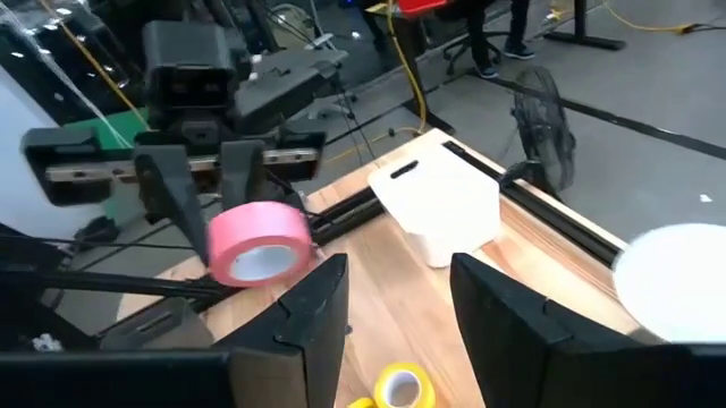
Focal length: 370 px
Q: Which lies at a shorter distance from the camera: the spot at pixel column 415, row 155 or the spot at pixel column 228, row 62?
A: The spot at pixel column 228, row 62 is in front.
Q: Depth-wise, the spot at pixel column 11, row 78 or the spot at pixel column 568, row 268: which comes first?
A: The spot at pixel column 568, row 268, I think.
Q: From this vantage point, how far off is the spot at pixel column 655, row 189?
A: Approximately 152.0 cm.
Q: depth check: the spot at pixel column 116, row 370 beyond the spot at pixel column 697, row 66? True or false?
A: false
